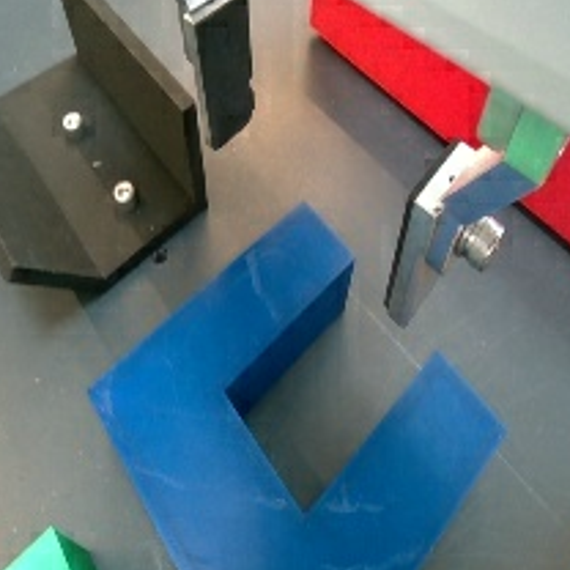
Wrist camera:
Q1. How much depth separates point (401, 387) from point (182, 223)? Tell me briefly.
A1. Around 0.030 m, I think.

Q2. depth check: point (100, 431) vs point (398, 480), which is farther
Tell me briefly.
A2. Looks like point (100, 431).

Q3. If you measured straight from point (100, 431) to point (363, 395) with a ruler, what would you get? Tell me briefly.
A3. About 0.105 m apart.

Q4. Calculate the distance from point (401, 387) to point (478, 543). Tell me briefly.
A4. My estimate is 0.050 m.

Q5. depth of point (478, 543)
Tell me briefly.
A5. Around 0.153 m.

